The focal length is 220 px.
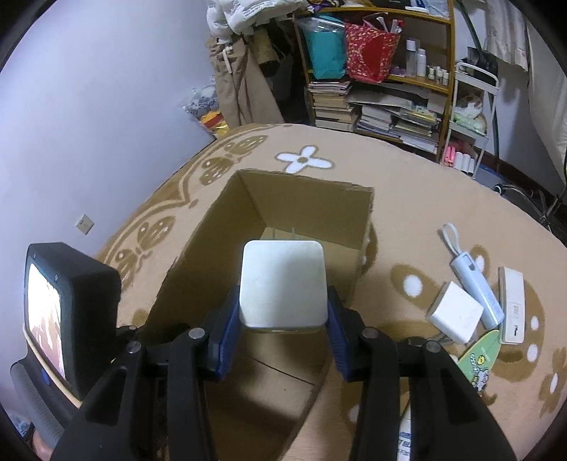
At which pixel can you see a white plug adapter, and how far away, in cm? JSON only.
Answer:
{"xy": [282, 284], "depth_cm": 10.9}

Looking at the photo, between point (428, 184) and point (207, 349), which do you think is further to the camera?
point (428, 184)

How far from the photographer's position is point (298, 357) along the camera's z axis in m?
0.210

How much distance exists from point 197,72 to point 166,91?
0.721ft

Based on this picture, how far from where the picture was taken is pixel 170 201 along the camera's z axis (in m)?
0.430

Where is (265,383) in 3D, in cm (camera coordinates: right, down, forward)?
(-1.8, 16.1, 19.9)

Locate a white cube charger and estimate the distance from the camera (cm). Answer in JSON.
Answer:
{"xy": [455, 312], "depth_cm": 17.4}

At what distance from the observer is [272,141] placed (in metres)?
0.459

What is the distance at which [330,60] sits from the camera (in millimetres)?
694

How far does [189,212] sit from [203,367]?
360mm

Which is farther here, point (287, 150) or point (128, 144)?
point (128, 144)

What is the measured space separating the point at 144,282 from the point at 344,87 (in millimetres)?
1038

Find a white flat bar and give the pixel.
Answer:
(512, 305)

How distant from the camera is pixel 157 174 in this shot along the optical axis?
1077 millimetres

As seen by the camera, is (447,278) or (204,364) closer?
(204,364)

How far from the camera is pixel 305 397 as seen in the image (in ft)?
0.600

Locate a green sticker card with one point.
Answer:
(480,358)

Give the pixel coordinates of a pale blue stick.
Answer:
[477,287]

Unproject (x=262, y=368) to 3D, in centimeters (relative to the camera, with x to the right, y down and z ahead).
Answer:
(-2.3, 14.6, 20.9)

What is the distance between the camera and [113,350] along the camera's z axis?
68mm

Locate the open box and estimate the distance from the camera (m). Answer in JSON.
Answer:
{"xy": [308, 213], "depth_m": 0.239}

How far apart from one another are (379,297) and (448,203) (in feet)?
0.671

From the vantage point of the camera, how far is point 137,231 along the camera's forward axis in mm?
402
